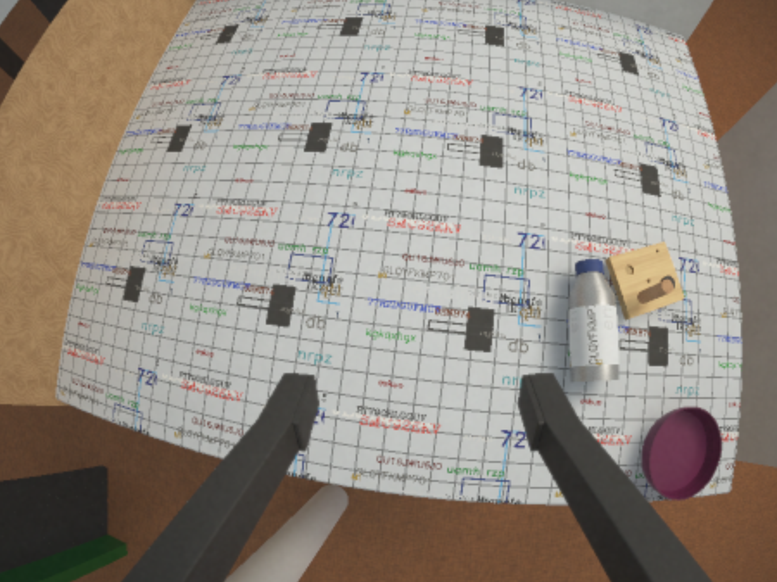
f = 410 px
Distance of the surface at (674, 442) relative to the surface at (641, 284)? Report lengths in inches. 7
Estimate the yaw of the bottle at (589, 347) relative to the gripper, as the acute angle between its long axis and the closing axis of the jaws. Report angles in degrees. 89
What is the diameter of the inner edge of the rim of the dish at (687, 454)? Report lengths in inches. 4
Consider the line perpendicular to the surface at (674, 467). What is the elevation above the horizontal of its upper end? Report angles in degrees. 90
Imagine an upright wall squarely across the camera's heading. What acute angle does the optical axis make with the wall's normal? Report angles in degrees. 76
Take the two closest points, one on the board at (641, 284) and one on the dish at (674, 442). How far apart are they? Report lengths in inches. 4
